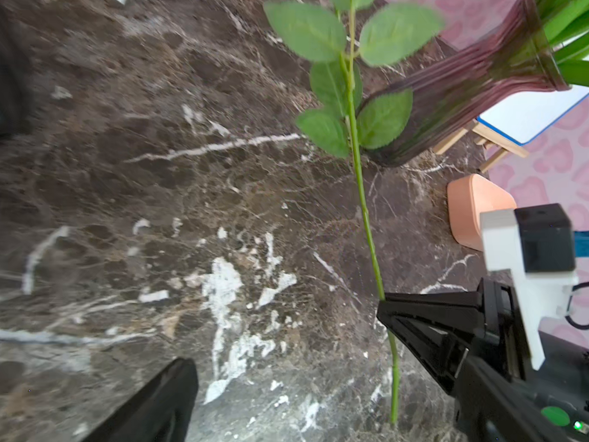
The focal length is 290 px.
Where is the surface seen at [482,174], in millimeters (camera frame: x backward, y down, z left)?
(-594, -97, -420)

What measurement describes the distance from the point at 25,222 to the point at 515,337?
32.8 cm

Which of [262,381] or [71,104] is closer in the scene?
[71,104]

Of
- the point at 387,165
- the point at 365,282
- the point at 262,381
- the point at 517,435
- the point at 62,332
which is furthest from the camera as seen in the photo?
the point at 387,165

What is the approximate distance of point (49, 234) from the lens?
0.673 feet

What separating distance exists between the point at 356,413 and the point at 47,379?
25.9 cm

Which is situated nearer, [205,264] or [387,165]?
[205,264]

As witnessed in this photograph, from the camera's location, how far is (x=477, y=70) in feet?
0.874

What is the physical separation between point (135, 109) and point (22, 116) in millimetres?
65

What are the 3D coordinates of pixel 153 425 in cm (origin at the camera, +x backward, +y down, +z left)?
(-7.4, 4.5, 3.3)

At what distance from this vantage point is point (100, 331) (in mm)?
209

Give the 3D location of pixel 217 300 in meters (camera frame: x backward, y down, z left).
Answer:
(-0.250, 0.062, 0.062)

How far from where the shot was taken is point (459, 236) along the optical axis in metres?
0.466

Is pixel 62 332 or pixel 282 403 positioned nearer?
pixel 62 332

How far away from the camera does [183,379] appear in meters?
0.088

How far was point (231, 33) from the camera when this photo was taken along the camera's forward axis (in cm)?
30.6

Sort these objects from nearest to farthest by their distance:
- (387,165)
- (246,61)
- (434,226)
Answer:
(246,61) → (387,165) → (434,226)

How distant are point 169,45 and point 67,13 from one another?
6.9 cm

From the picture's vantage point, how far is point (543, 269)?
0.148 metres

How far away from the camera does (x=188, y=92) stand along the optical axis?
0.270 metres

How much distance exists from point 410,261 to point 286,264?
0.666ft

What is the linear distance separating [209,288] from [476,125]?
443 mm

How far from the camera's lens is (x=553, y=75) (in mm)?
217
